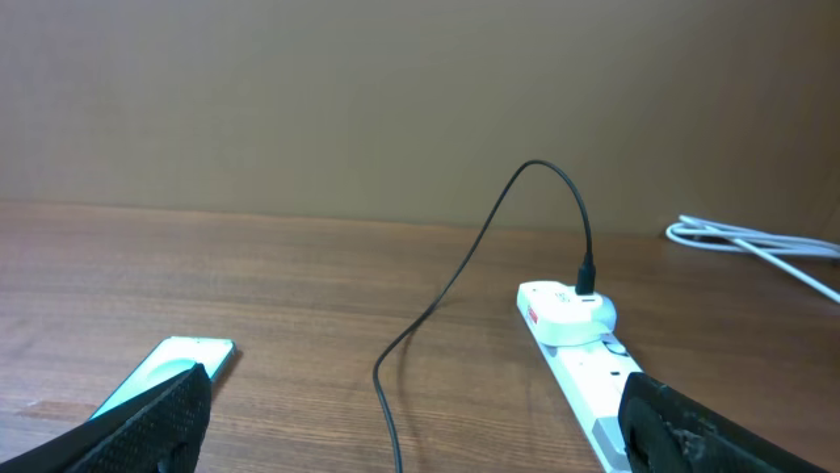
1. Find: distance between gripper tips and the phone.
343 millimetres
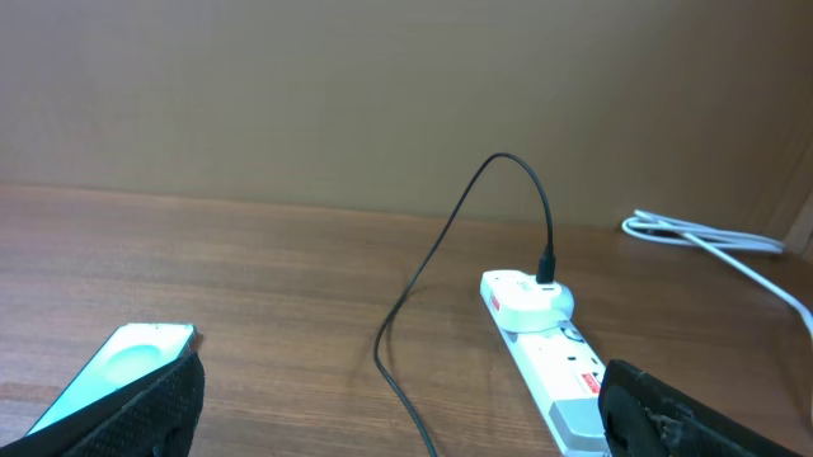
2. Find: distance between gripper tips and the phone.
331 millimetres
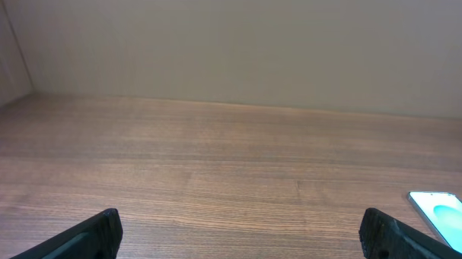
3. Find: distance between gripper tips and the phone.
367 millimetres
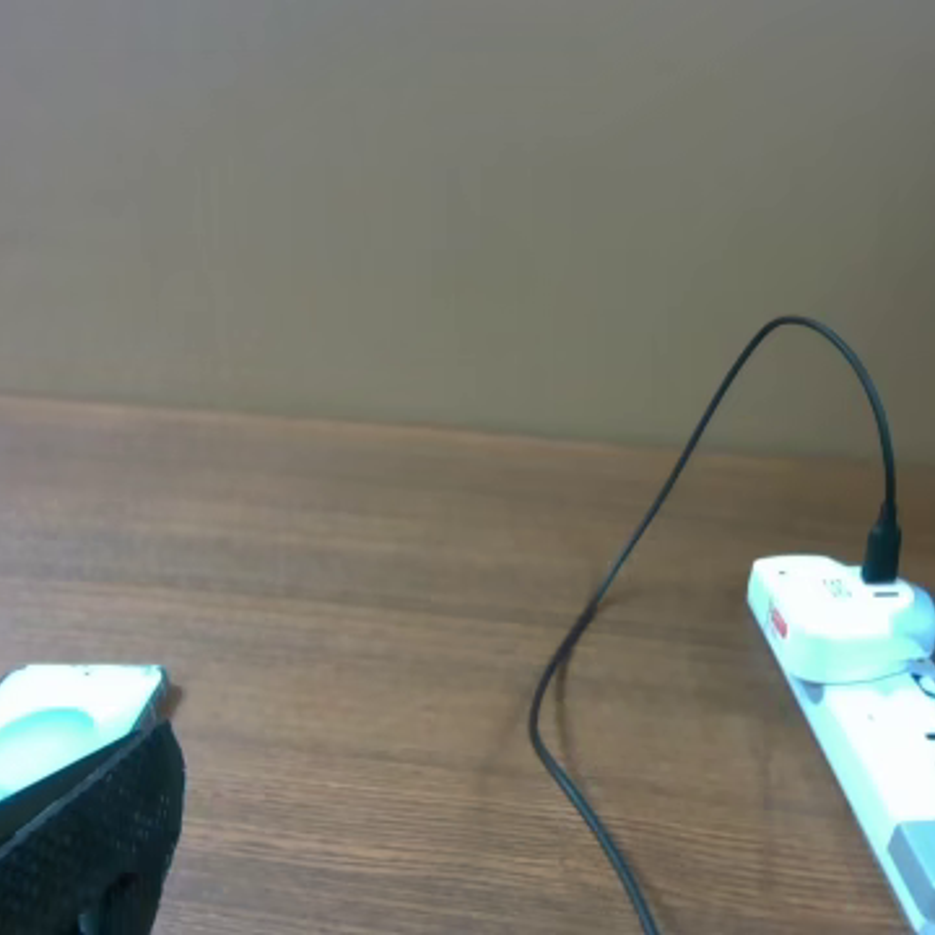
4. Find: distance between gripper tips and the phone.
331 millimetres
